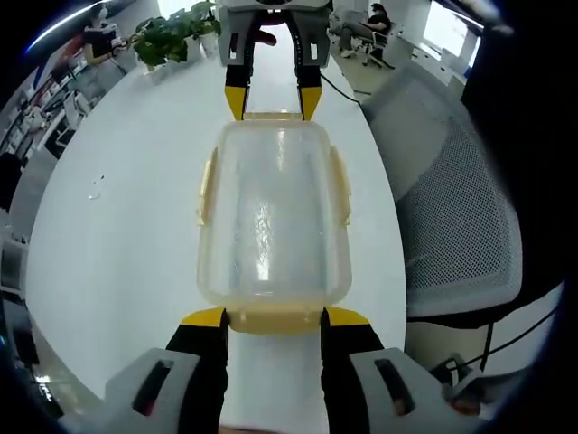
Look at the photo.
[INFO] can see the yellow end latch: Yes.
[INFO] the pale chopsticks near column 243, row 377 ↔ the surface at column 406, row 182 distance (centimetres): Not visible.
